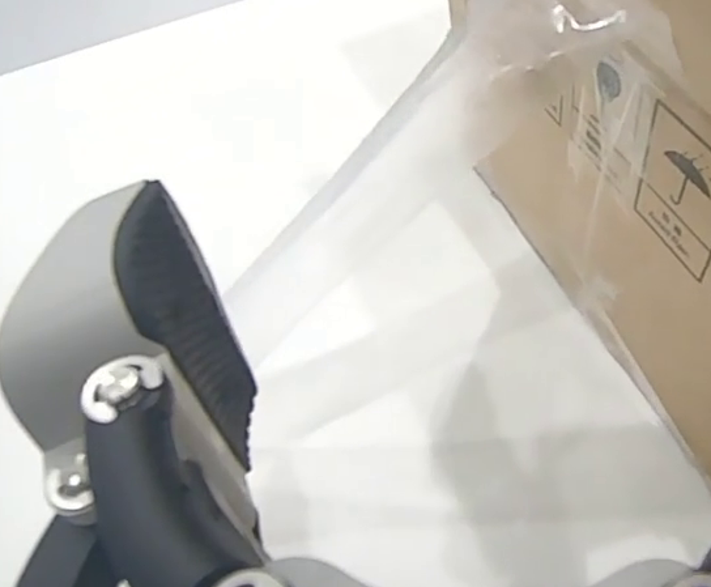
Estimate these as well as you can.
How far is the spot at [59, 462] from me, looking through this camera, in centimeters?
9.8 cm

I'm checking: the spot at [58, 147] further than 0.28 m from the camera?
yes

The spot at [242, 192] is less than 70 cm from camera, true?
yes

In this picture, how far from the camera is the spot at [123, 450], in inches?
3.4 in

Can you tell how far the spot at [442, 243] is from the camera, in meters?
0.324 m

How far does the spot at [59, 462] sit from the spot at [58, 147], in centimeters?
38.1 cm

